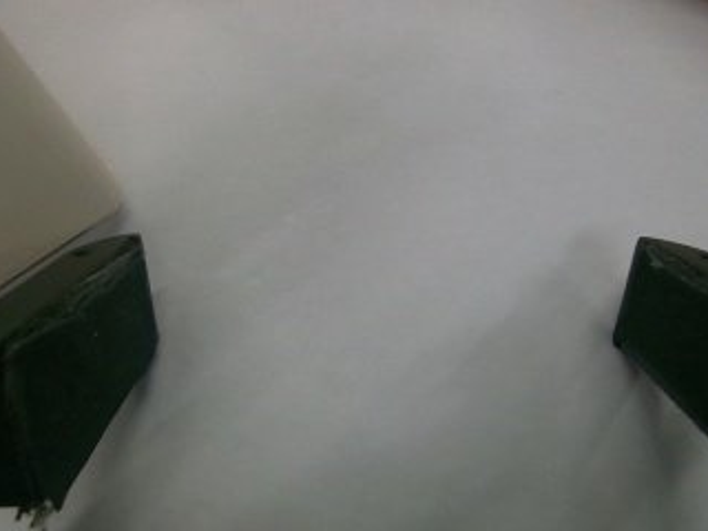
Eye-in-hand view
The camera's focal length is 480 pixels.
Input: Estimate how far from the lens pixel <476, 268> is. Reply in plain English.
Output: Seen from the camera, pixel <476, 268> lies at a depth of 4.1 in.
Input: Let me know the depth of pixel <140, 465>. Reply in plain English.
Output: The picture puts pixel <140, 465> at a depth of 3.4 in.
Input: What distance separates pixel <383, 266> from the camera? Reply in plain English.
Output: Pixel <383, 266> is at a depth of 4.1 in.
